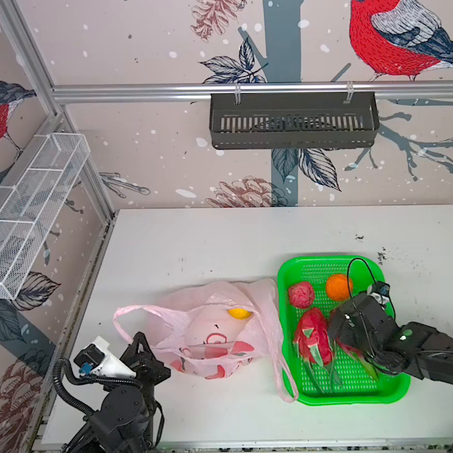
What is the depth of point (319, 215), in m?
1.263
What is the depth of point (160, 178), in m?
1.189
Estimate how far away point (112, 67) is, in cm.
93.9
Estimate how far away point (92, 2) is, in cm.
83.7
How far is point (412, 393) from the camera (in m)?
0.784
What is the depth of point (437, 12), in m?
0.860
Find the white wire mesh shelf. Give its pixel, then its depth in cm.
(18, 220), 79.5 cm
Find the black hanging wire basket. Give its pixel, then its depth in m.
(258, 120), 1.103 m
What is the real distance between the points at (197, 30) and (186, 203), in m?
0.540
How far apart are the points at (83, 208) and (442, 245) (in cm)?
111.2
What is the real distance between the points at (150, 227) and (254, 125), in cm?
47.0
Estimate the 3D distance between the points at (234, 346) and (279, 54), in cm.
71.2
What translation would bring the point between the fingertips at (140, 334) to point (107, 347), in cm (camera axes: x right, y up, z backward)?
-1.8, 0.3, 10.3
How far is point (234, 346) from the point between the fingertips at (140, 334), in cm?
22.2
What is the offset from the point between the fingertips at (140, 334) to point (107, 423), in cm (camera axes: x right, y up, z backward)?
2.9, -7.0, 21.4
